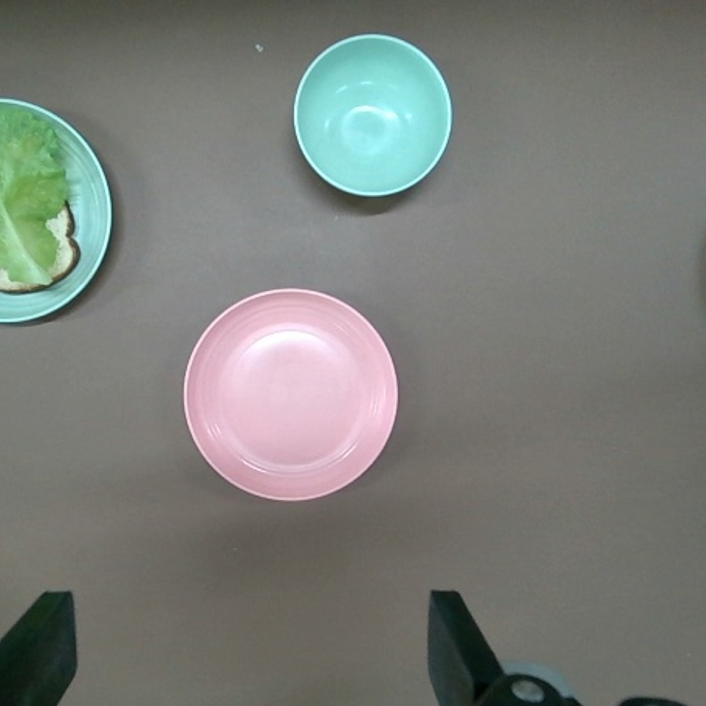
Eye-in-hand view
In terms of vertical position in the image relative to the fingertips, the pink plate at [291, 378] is further up.
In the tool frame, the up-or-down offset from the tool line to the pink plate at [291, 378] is 2.6 cm up.
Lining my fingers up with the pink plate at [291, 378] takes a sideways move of 1.0 cm to the right.
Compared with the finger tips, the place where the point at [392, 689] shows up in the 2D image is lower.
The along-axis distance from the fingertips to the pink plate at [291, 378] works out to 41.6 cm.
